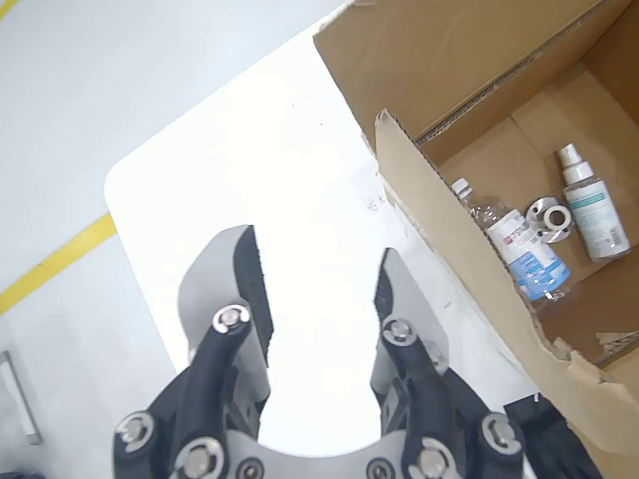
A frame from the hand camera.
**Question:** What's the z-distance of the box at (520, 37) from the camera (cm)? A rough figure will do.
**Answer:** 22 centimetres

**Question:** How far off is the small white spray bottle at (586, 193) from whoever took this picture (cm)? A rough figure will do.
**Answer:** 33 centimetres

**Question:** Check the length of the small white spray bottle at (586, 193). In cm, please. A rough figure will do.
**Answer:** 14 centimetres

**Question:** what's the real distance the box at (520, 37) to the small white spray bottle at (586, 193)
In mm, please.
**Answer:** 203 millimetres

